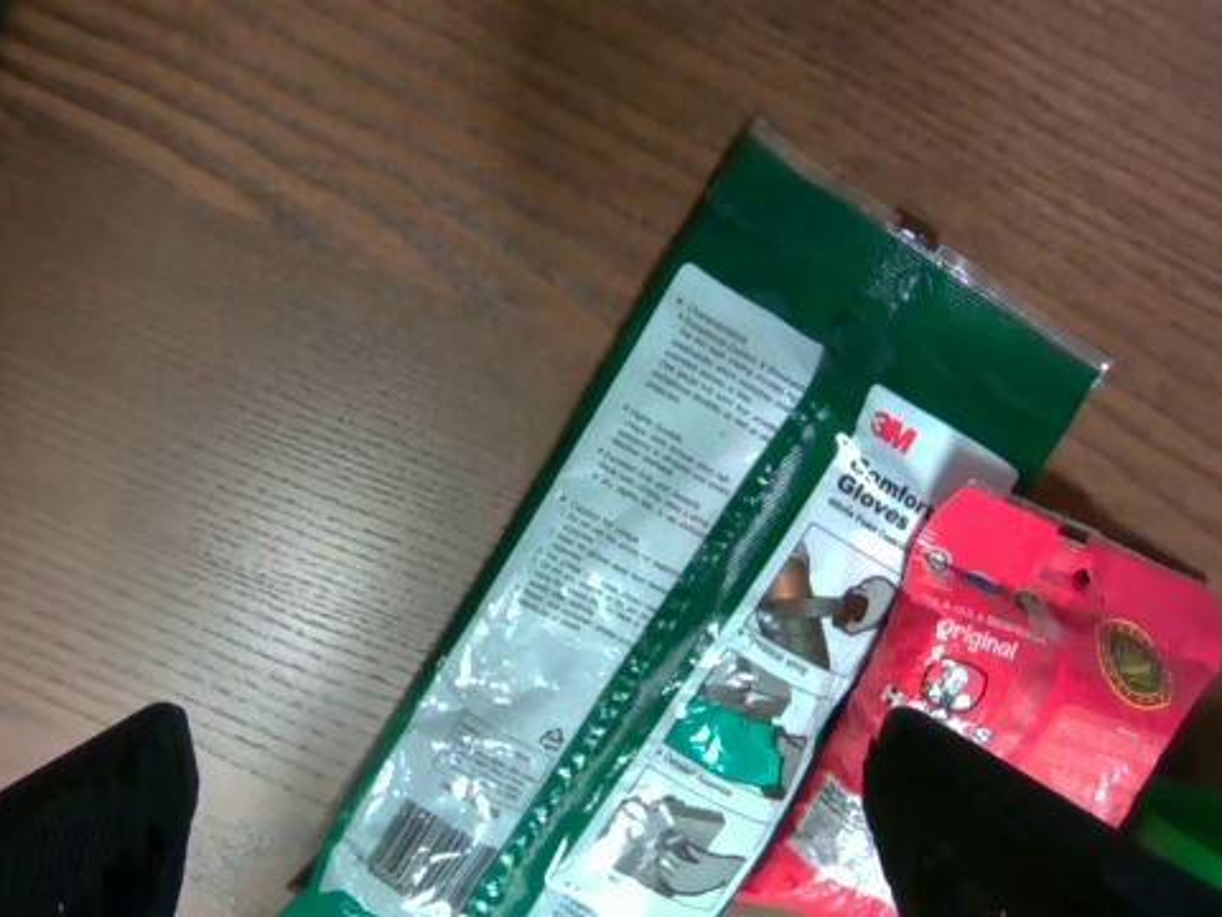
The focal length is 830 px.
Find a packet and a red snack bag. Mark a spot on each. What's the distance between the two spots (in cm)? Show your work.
Packet: pixel (828, 383), depth: about 25.1 cm
Red snack bag: pixel (1047, 645), depth: about 24.9 cm
Offset in the image plane: about 10.4 cm
Depth offset = 25.1 - 24.9 = 0.2 cm
Total distance = sqrt(offset in the image plane^2 + depth offset^2) = sqrt(10.4^2 + 0.2^2) = 10.4 cm
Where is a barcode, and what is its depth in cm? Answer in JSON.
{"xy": [426, 862], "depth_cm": 27.9}
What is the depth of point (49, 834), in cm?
7.0
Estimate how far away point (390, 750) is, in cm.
27.5
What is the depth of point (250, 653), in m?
0.274
